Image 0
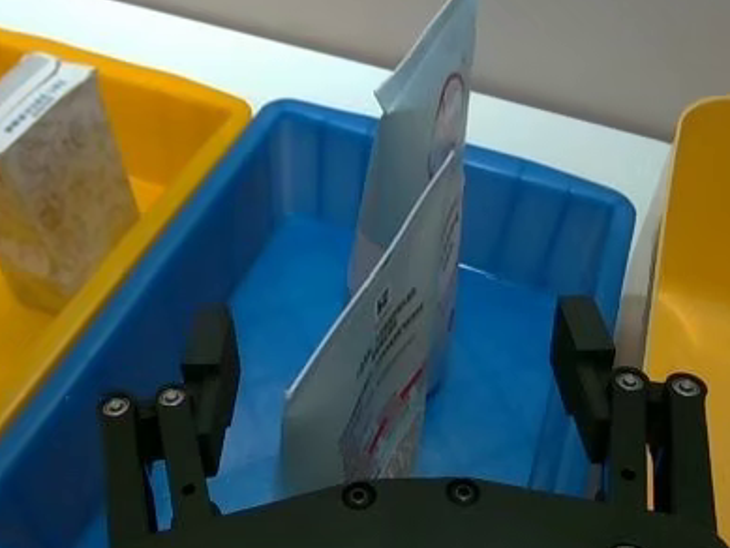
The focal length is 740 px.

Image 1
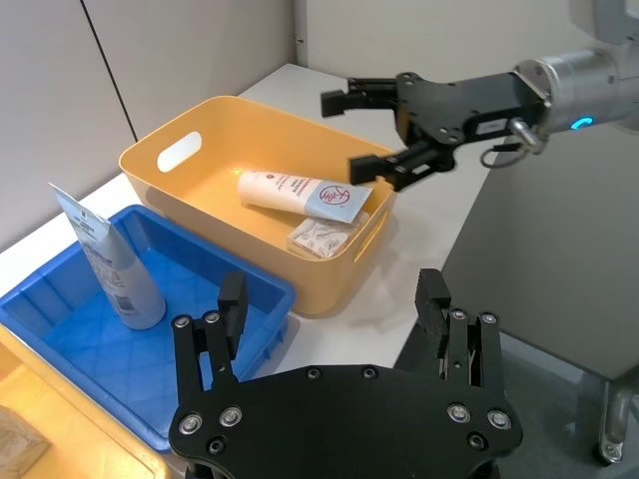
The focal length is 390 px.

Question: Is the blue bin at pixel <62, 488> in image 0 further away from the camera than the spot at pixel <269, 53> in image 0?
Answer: No.

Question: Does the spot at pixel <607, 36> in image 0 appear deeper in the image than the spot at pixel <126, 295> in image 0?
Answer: Yes.

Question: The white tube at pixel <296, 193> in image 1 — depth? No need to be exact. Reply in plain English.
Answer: Along the camera's viewing axis, the white tube at pixel <296, 193> in image 1 is 0.54 meters out.

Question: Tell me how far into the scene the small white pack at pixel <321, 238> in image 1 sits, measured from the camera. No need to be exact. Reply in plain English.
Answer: The range from the camera to the small white pack at pixel <321, 238> in image 1 is 0.53 meters.

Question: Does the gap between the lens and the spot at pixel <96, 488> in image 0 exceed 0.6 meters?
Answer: No.

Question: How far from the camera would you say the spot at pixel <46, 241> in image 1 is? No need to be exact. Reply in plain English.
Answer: The spot at pixel <46, 241> in image 1 is at a depth of 0.53 meters.

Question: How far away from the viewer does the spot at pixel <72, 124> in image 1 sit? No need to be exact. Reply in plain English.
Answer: The spot at pixel <72, 124> in image 1 appears at a camera distance of 0.53 meters.

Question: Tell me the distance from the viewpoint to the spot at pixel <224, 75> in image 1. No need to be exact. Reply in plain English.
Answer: The distance between the lens and the spot at pixel <224, 75> in image 1 is 0.79 meters.

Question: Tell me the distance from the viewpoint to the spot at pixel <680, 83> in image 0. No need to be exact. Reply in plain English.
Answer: From the look of it, the spot at pixel <680, 83> in image 0 is 0.45 meters from the camera.

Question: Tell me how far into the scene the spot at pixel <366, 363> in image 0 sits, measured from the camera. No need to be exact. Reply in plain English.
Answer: The z-distance from the camera to the spot at pixel <366, 363> in image 0 is 0.16 meters.

